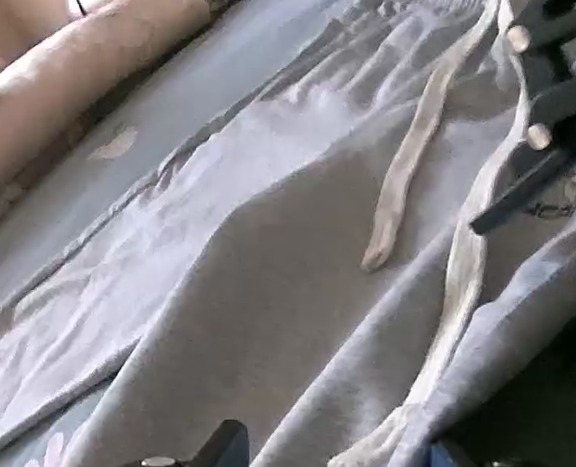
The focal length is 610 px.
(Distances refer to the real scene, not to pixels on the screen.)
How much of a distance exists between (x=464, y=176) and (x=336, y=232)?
0.217 feet

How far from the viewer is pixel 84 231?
0.54 metres

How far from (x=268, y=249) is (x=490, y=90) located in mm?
158

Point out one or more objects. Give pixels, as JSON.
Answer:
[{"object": "blue bed sheet", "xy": [259, 13]}]

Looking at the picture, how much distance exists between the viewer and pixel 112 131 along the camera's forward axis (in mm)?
858

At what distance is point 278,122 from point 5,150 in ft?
2.15

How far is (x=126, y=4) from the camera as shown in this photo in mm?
1099

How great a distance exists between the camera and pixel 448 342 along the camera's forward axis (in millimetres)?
182

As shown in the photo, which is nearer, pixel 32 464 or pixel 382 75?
pixel 32 464

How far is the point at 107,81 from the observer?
1026 mm

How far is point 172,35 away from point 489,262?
3.262ft

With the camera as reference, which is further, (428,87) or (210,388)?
(428,87)

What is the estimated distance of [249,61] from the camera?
69.4 cm

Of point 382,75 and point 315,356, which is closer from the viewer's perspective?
point 315,356

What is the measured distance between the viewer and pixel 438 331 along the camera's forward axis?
19.1cm

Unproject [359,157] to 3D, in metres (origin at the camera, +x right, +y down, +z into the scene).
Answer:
(0.038, -0.042, 0.328)

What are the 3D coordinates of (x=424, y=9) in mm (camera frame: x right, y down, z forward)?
(104, -179, 447)

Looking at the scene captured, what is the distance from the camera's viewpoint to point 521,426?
0.16m
